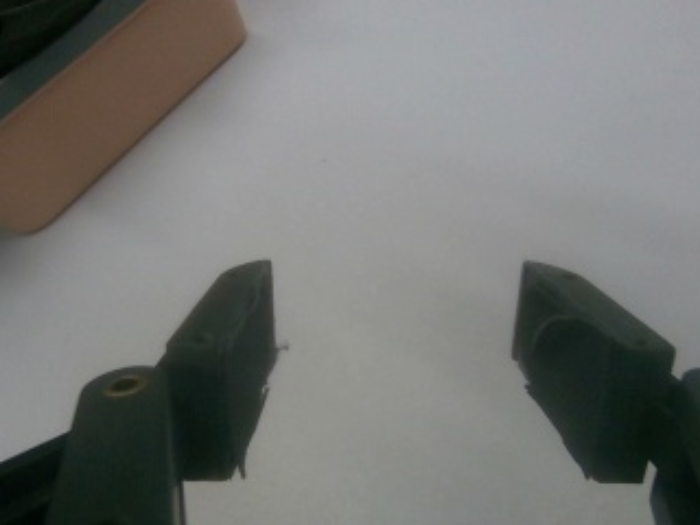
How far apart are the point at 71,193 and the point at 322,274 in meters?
0.21

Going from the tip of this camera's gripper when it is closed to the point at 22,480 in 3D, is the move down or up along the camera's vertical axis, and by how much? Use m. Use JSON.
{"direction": "down", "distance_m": 0.023}

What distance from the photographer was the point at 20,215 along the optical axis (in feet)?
1.04

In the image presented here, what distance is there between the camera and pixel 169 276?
11.07 inches

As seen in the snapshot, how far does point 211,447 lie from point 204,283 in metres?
0.21

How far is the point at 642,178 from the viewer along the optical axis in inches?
9.29

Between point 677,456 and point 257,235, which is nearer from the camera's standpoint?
point 677,456

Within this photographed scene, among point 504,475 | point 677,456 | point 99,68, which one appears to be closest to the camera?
point 677,456

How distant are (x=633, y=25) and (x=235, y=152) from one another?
268mm

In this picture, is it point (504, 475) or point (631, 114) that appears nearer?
point (504, 475)

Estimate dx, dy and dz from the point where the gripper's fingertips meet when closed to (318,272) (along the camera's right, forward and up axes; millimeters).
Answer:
(-26, 143, 1)

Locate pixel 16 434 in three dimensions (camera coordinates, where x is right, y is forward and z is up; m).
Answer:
(-0.176, 0.250, -0.091)

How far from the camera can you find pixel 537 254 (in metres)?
0.23

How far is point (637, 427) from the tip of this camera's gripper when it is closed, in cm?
5.7

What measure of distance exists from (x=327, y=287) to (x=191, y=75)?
0.23 meters

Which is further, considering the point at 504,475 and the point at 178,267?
the point at 178,267

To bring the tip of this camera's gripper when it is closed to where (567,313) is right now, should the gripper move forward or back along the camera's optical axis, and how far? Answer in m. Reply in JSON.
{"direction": "back", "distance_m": 0.033}

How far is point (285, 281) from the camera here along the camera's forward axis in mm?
258

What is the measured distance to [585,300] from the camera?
0.08m

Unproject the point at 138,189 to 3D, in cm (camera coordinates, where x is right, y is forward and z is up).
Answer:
(-14.7, 33.1, 5.1)

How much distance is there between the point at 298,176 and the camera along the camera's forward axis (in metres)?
0.30

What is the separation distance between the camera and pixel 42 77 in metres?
0.28

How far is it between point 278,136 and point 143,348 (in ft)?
0.53

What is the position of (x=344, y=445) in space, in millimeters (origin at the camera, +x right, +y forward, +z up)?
(-2, 204, -79)

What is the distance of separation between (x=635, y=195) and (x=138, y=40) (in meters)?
0.32

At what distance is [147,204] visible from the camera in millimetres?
320

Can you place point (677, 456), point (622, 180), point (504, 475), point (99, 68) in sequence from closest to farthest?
point (677, 456) → point (504, 475) → point (622, 180) → point (99, 68)
